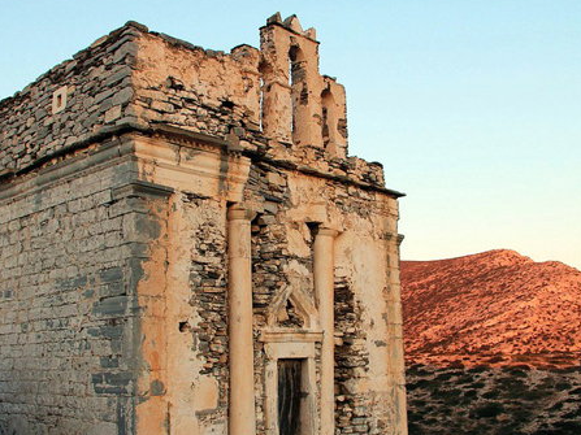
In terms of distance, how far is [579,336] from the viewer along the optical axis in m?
33.6

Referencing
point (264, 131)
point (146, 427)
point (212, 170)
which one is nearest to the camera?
point (146, 427)

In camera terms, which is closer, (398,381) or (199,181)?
(199,181)

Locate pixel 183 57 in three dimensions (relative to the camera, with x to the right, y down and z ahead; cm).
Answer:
(-160, -239, 1045)

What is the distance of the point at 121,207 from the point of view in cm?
946

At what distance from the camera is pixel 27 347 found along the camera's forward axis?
1071 centimetres

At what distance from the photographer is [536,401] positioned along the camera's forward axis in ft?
78.5

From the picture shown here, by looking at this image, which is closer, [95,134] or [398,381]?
[95,134]

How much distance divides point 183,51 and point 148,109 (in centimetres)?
130

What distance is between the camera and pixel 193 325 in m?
9.79

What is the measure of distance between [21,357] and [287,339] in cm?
426

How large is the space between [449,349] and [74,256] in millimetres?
27513

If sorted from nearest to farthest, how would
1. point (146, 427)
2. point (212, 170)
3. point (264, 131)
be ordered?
point (146, 427), point (212, 170), point (264, 131)

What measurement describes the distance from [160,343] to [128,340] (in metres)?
0.46

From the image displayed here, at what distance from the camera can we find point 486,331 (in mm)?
34931

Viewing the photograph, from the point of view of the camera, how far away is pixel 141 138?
9459mm

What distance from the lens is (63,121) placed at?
1066 centimetres

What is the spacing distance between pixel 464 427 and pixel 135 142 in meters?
17.1

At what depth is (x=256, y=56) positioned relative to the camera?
38.4ft

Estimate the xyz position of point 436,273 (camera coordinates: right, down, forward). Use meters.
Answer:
(9.56, 3.68, 45.65)

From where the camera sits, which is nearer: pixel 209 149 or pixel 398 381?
pixel 209 149

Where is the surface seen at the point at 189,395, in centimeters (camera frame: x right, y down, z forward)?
(-140, 246, 952)

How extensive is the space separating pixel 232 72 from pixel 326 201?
3.18 m
